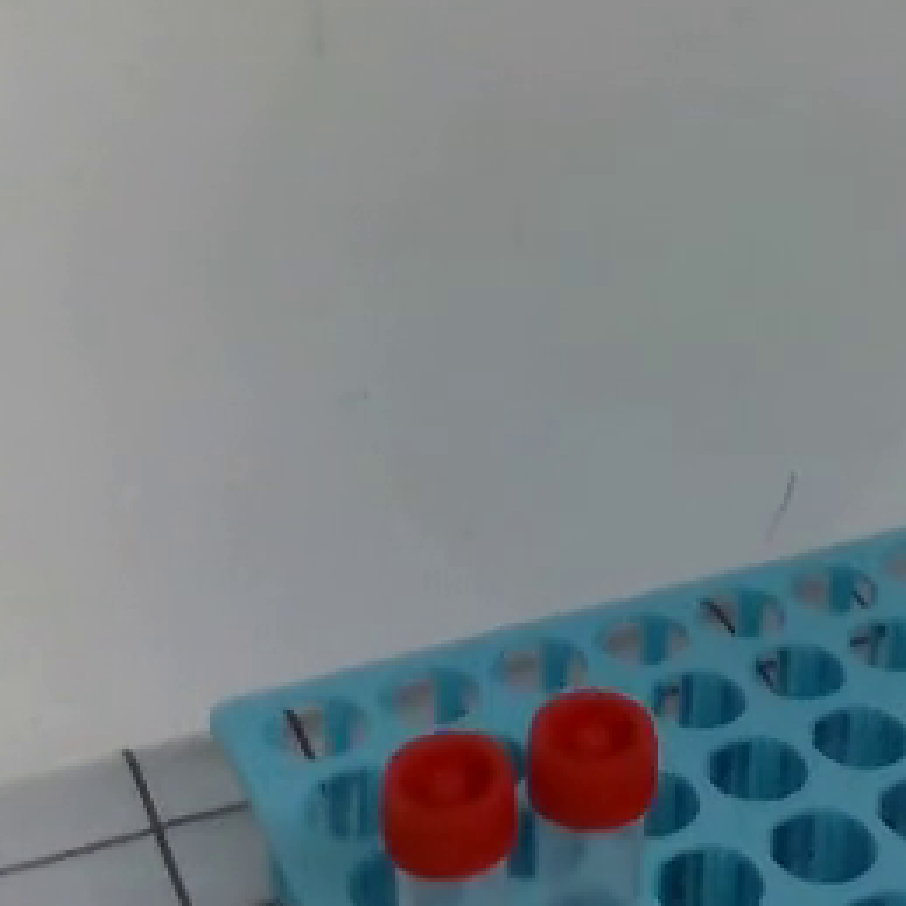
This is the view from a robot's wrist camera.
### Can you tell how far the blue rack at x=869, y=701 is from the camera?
Looks like 60.5 cm.

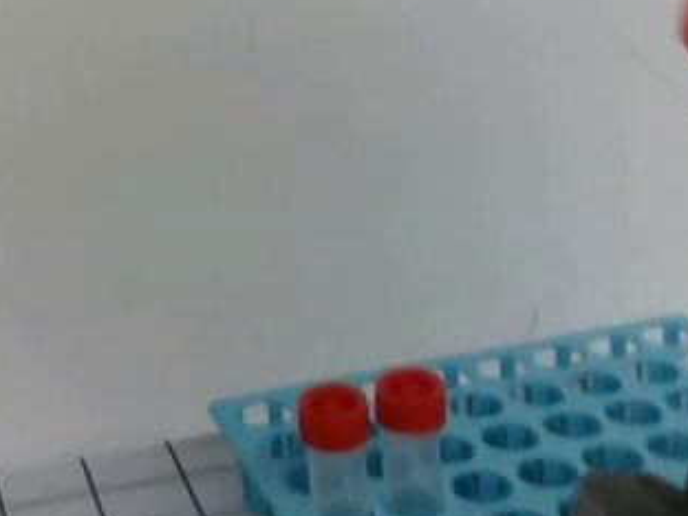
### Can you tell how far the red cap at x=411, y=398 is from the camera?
Looks like 57.0 cm.

